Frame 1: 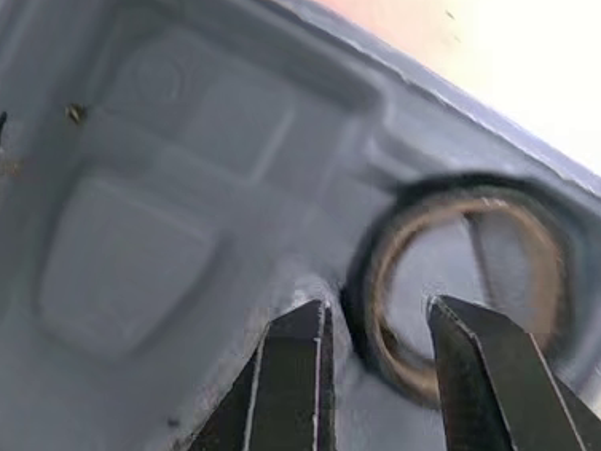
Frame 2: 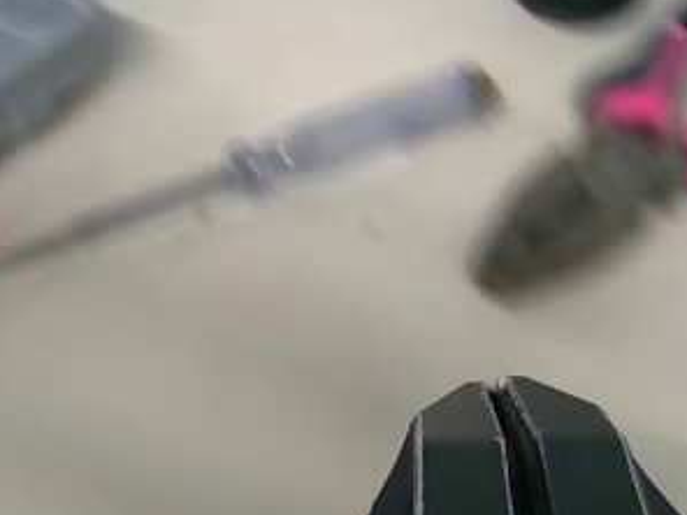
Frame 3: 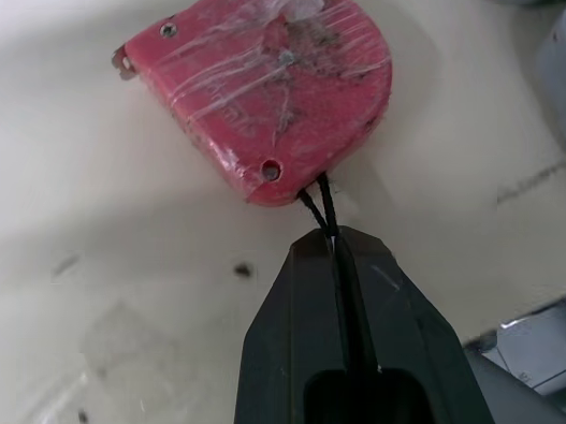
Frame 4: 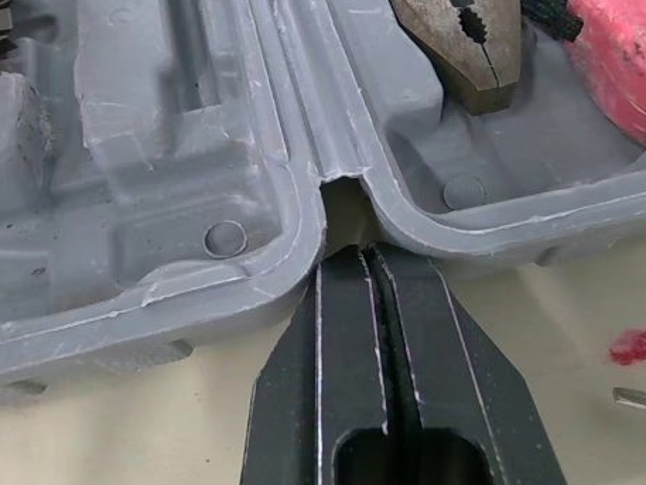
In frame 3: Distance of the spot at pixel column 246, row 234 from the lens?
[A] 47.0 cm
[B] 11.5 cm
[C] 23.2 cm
B
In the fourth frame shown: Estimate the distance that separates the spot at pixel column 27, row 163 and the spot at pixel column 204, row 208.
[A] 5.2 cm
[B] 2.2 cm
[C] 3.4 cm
C
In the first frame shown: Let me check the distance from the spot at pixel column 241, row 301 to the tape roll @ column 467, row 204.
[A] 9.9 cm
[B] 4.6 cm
B
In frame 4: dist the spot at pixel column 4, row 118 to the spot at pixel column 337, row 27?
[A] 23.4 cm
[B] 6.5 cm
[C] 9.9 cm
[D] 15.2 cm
B
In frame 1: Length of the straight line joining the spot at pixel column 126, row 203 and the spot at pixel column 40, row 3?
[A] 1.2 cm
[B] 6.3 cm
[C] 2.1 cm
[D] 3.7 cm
D
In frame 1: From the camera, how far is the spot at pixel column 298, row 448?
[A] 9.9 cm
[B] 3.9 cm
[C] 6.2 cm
C
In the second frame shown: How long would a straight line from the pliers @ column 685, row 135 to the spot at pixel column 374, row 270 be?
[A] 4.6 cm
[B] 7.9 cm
B
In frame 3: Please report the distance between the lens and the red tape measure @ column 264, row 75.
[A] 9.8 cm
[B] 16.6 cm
A
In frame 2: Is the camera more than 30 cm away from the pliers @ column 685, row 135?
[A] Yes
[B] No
B
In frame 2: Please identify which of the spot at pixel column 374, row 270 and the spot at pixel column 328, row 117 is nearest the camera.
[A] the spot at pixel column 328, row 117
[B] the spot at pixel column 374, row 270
B
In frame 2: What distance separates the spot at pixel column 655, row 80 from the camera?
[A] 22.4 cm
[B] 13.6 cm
A
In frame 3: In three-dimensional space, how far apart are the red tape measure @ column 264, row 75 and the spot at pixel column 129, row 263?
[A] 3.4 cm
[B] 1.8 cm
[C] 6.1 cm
C
